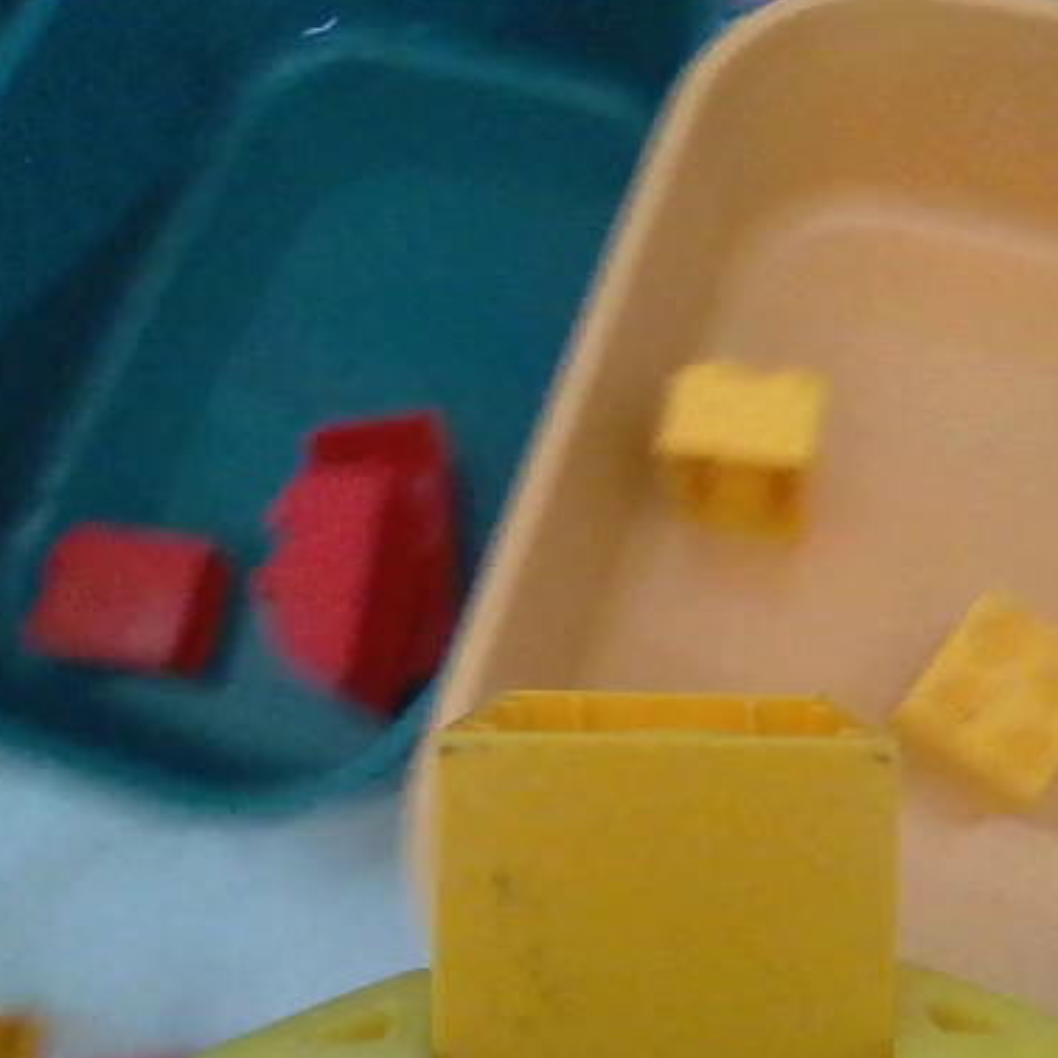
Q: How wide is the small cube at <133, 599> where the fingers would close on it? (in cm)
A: 4.5
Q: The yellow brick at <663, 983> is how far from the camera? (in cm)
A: 7.1
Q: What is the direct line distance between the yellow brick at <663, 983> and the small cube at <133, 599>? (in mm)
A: 239
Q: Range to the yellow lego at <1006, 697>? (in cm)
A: 22.0
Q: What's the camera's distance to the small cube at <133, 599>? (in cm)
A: 27.2
